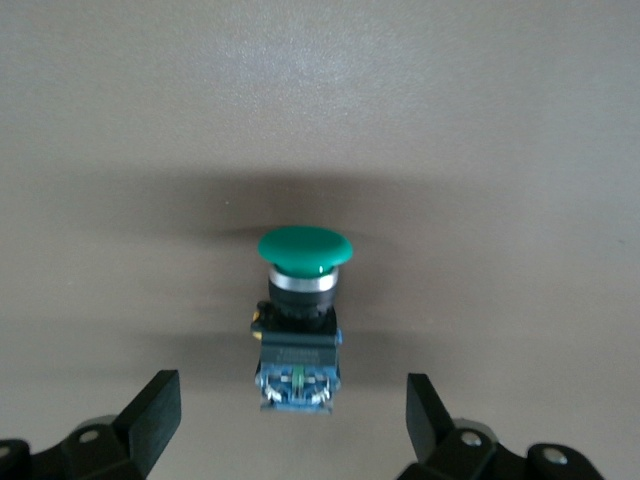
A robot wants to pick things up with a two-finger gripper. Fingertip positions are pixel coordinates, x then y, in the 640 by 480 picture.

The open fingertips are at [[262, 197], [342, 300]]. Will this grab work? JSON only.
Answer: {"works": false, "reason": "finger_hits_object"}

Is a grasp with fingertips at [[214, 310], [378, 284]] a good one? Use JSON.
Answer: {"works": true}

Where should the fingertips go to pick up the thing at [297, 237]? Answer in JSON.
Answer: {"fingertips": [[233, 308], [360, 314]]}

